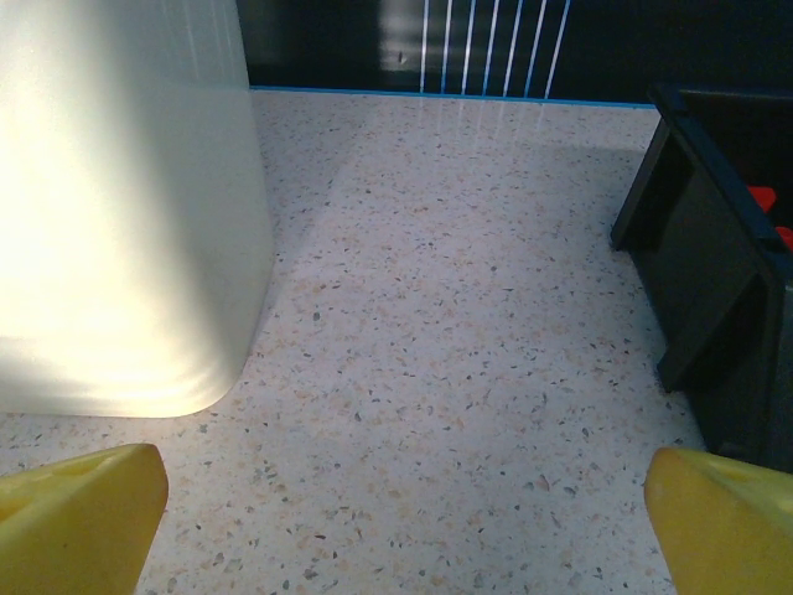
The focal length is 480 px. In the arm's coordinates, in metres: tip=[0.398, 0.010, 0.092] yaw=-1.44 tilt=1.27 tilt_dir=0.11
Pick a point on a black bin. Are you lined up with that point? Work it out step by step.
Black bin: at (711, 257)
Going straight down, the gripper lands at: (392, 592)
Error right in the image ≈ 0.119 m
Error up in the image ≈ 0.101 m
Image right, in the arm's axes = (cos(yaw), sin(yaw)) = (cos(-1.44), sin(-1.44)) = (0.130, -0.991)
Image up, in the arm's axes = (-sin(yaw), cos(yaw)) = (0.991, 0.130)
Move = error right × image right + error up × image up = 0.119 × (0.130, -0.991) + 0.101 × (0.991, 0.130) = (0.116, -0.105) m
New position = tip + move = (0.398, 0.010) + (0.116, -0.105) = (0.514, -0.095) m
Distance to move = √(0.116² + (-0.105)²) = 0.156 m
Lined up (within 0.02 m)? 0.156 ≥ 0.02, so no
